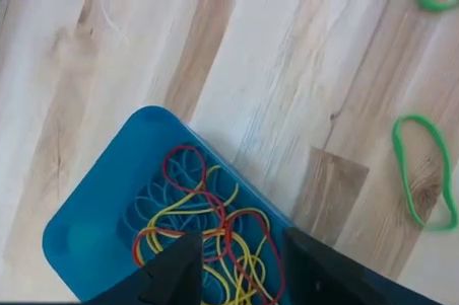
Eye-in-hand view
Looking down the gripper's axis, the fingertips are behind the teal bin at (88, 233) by 4.7 in.
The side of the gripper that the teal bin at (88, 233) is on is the left.
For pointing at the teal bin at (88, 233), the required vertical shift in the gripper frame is down.
